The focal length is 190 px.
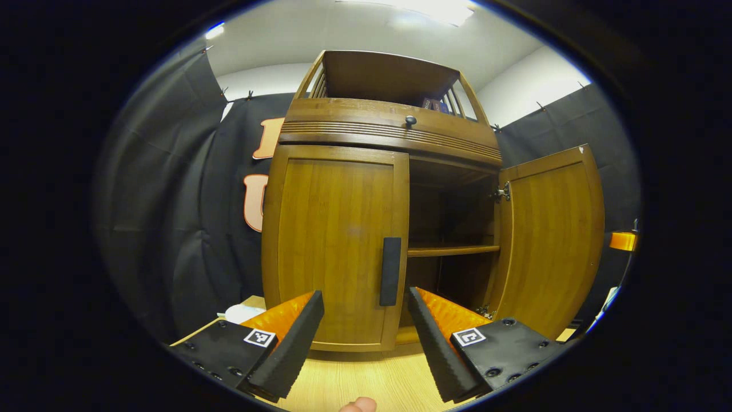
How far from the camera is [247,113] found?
80.0 cm

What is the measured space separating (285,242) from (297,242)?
0.069 feet

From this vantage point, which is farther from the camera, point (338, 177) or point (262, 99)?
point (262, 99)

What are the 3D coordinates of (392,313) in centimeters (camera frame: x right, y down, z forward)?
(5.2, 23.1, 30.1)

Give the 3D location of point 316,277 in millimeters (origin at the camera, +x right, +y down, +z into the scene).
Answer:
(-87, 138, 294)

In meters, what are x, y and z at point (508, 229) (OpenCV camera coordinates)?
(0.347, 0.058, 0.345)

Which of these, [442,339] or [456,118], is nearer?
[442,339]

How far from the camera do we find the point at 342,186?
12.24 inches

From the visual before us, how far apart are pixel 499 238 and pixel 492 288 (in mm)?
157

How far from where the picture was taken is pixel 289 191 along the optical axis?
0.300 meters

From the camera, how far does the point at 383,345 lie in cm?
29.1

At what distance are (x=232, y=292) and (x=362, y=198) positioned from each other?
103.4 centimetres

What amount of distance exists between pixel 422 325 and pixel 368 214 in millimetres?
234

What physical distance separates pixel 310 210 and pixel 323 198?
0.032 metres

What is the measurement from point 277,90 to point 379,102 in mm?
1034

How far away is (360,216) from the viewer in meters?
0.311

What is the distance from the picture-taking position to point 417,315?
10.8 cm

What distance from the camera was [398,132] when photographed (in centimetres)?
32.8

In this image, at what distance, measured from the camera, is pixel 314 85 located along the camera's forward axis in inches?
19.74

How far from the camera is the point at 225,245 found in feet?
2.479

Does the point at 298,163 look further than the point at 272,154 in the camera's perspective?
No

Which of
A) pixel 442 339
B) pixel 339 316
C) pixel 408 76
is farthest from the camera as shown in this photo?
pixel 408 76

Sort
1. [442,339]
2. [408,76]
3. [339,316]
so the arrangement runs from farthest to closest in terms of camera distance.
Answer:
1. [408,76]
2. [339,316]
3. [442,339]
